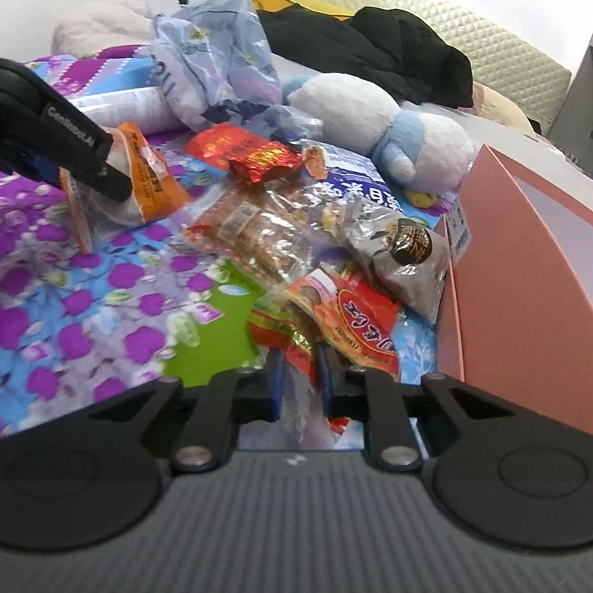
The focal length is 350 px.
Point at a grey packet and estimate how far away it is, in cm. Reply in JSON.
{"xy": [398, 252], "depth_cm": 23.5}
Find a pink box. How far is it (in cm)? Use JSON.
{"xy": [556, 309], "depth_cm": 11.7}
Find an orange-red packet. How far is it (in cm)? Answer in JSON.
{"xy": [159, 195], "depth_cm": 23.4}
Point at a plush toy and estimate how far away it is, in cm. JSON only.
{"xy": [424, 152], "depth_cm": 34.9}
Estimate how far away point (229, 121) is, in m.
0.320
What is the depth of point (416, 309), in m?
0.239
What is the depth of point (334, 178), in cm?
29.0
